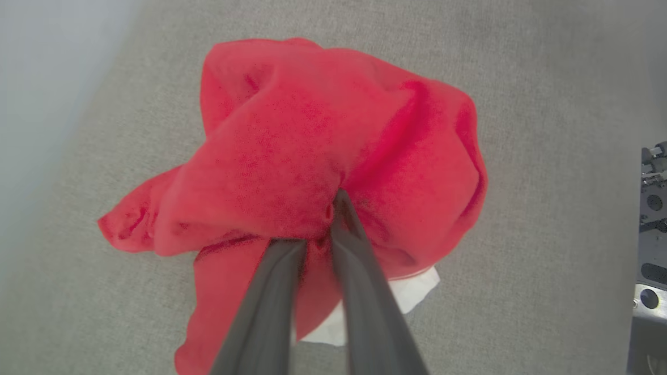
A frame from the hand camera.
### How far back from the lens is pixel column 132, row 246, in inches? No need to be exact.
Around 8 inches.

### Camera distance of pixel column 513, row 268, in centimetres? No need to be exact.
Around 19 centimetres.

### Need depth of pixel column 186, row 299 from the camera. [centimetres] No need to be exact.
Around 20 centimetres.

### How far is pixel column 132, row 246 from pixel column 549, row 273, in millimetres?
Around 304 millimetres.

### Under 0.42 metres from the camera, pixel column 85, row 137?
Yes.

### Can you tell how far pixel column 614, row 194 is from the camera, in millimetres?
Around 211 millimetres.

